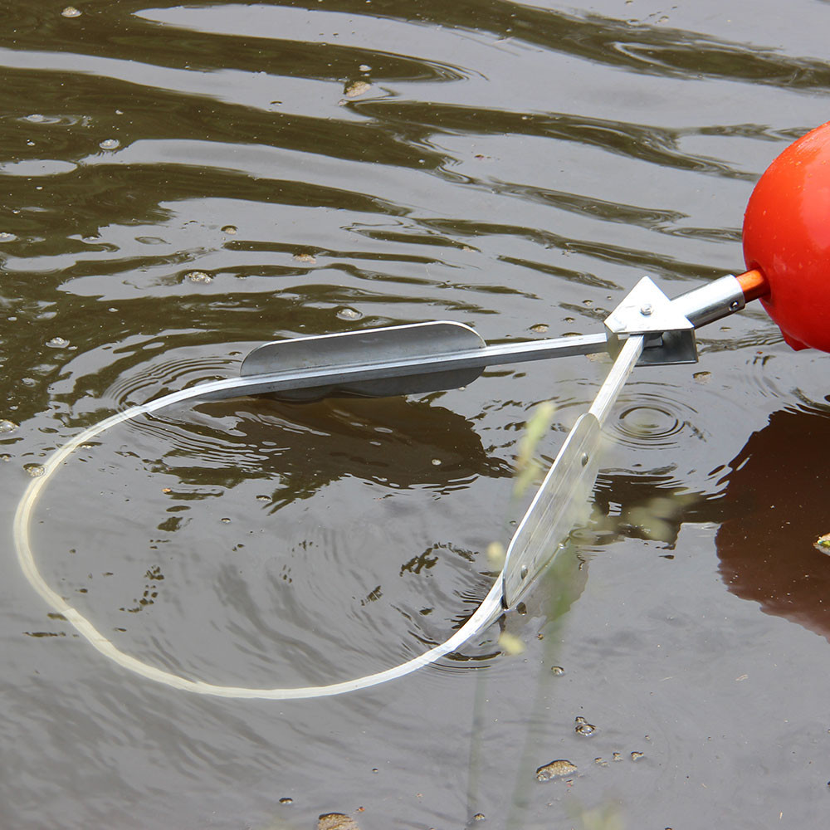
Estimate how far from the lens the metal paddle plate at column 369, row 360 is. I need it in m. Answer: 1.19m
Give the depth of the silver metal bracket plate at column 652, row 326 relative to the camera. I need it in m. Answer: 1.15m
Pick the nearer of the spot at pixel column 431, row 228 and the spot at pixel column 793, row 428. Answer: the spot at pixel column 793, row 428
